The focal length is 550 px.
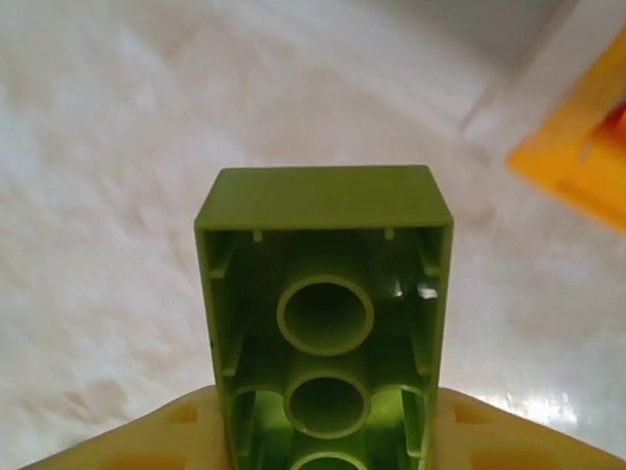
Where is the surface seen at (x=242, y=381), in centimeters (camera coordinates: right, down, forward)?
(-1.1, 2.3, 8.8)

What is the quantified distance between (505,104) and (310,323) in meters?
0.09

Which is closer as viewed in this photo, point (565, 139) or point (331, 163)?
point (565, 139)

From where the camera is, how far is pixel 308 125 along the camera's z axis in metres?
0.22

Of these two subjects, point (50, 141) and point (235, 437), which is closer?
point (235, 437)

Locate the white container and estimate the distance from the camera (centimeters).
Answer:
(429, 13), 18.9 centimeters

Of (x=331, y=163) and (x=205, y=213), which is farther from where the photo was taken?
(x=331, y=163)

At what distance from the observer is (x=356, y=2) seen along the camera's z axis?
157 millimetres

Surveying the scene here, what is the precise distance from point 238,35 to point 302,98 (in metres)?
0.04

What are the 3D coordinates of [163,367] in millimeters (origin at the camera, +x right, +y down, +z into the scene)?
(-75, 66, 275)

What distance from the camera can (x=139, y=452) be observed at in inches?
2.82

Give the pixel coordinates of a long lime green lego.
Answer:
(324, 291)

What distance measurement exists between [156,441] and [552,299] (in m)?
0.17

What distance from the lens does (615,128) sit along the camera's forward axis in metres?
0.15

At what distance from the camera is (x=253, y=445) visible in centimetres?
10.0

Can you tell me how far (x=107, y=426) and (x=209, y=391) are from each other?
0.799ft

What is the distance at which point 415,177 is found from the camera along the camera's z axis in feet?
0.28

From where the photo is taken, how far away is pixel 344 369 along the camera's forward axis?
85mm

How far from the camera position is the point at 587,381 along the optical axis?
0.695ft
